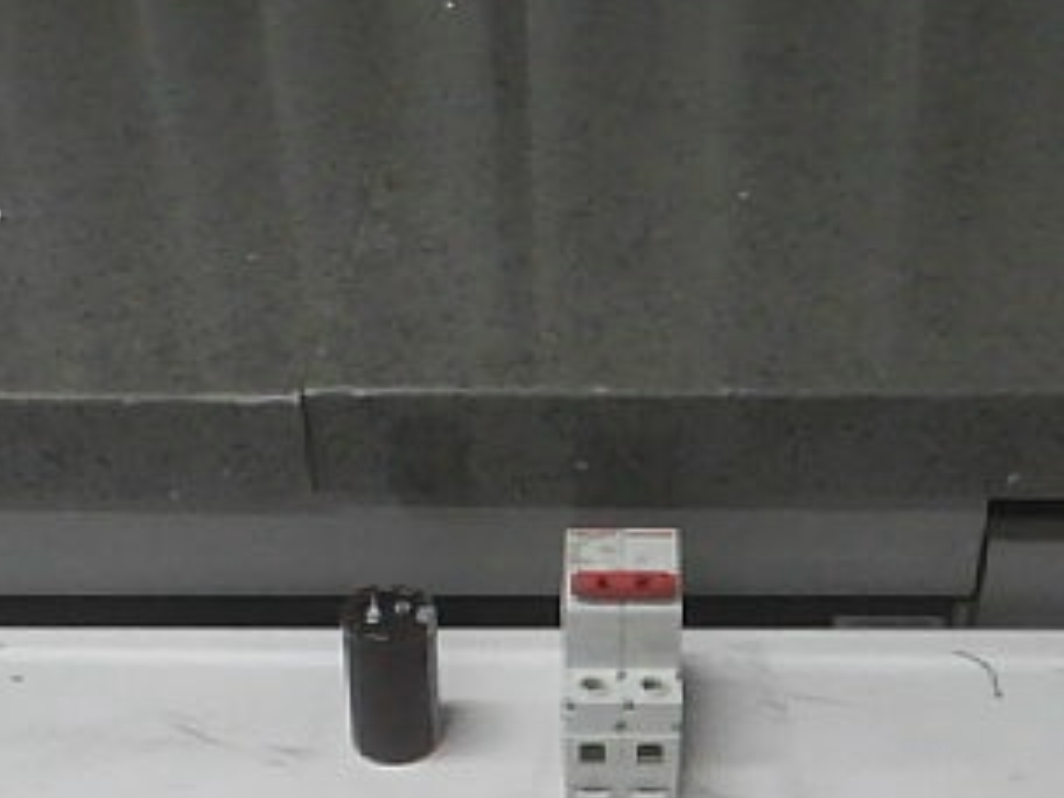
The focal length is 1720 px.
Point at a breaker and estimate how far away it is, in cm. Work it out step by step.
Pixel: (624, 572)
Endpoints: (565, 668), (680, 668)
Size in the image = 680 - 565 = 115 px
Physical size ≈ 3.5 cm
Depth = focal length × physical size / size in the image = 1720 × 3.5 / 115 = 52.3 cm
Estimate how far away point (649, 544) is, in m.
0.522
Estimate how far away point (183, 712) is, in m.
0.579
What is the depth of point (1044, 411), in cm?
54.0
